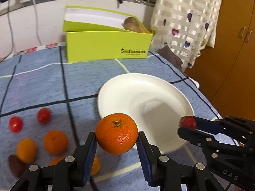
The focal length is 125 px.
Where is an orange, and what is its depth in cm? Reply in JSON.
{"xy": [116, 133], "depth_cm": 10.3}
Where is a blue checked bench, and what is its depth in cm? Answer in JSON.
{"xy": [35, 78], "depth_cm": 26.7}
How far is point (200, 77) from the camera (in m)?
0.861
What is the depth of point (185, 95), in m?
0.301
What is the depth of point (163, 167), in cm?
7.0
